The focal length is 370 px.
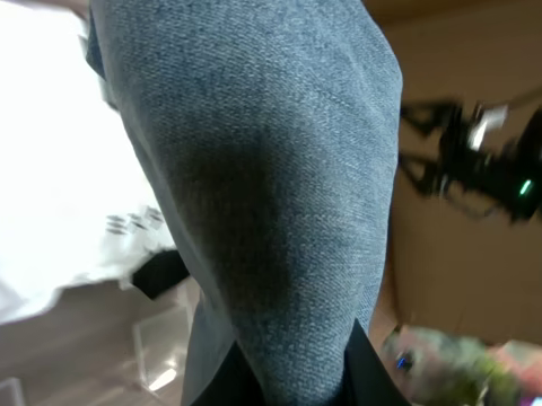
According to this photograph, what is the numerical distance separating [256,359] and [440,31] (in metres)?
0.924

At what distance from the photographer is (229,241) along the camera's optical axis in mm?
70

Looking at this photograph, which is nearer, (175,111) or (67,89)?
(175,111)

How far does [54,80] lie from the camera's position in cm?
23.5

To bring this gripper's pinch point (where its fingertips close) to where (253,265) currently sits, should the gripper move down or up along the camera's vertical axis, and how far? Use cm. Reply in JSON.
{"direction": "up", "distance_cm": 2.2}

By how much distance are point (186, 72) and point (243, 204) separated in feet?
0.090

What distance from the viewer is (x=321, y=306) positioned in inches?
2.71

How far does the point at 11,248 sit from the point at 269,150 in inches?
8.36

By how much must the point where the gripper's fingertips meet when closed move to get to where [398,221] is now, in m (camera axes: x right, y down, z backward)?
(0.311, 0.013, -0.801)

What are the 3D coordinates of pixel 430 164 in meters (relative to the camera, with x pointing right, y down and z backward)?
(0.239, -0.058, -0.528)

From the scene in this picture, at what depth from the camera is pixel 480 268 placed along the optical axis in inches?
30.73

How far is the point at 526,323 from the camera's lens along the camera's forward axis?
0.730 m

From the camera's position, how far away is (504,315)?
75.6 cm

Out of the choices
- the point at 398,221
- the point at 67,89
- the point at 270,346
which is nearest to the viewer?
the point at 270,346

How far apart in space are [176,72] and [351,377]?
0.065m

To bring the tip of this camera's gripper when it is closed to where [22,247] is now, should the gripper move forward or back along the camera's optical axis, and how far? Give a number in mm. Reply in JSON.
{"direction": "forward", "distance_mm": 130}

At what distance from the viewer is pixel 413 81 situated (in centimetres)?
84.3

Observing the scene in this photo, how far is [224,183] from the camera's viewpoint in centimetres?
7.1

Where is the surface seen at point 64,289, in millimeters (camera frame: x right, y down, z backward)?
(-179, 76, -336)

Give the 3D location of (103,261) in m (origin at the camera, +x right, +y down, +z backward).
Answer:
(-0.118, 0.041, -0.270)

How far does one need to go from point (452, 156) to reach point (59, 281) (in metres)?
0.444

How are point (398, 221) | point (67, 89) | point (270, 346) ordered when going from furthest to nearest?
point (398, 221) → point (67, 89) → point (270, 346)

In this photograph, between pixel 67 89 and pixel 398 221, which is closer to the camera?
pixel 67 89

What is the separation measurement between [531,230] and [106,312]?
2.567ft

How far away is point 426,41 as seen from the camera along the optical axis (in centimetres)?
81.9

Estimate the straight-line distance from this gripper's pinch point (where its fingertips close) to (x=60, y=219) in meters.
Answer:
0.203
